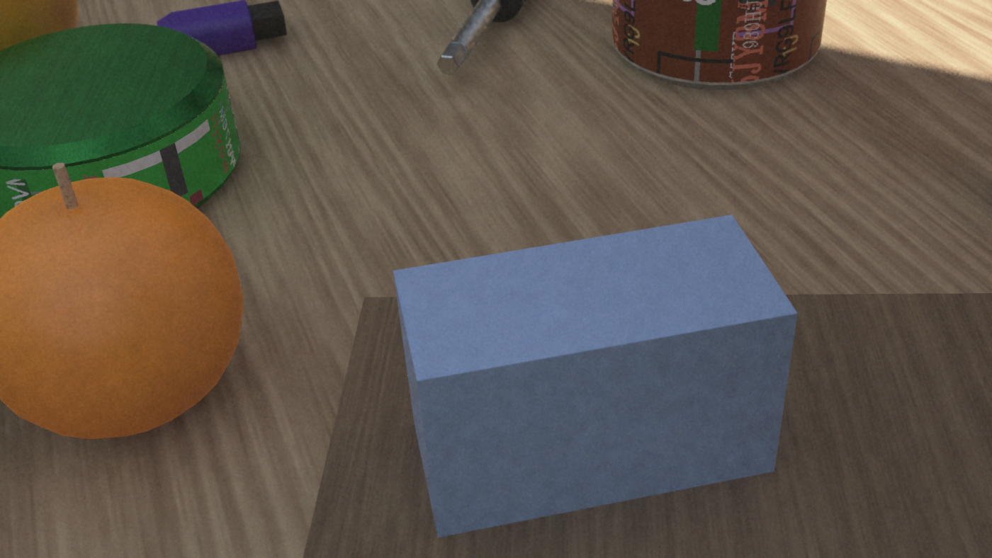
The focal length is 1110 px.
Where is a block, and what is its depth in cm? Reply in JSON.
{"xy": [594, 371], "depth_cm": 21.3}
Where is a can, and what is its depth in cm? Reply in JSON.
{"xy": [115, 112], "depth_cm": 31.5}
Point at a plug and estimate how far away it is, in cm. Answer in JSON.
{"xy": [229, 25], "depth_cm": 41.0}
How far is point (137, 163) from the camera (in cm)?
31.0
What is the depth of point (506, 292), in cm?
22.4
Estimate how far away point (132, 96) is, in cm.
32.2
